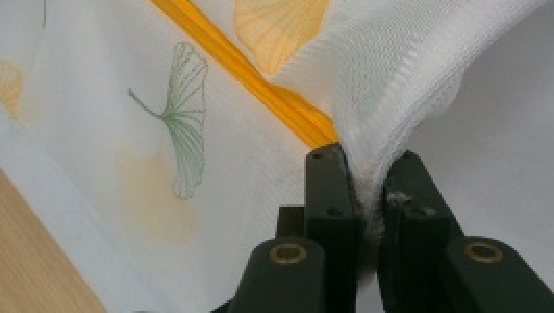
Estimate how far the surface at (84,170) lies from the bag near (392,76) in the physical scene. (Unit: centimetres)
15.8 cm.
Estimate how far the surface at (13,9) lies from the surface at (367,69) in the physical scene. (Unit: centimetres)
23.0 cm.
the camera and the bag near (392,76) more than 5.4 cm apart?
Yep.
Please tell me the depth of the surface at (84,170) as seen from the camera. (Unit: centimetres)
21.1 cm.
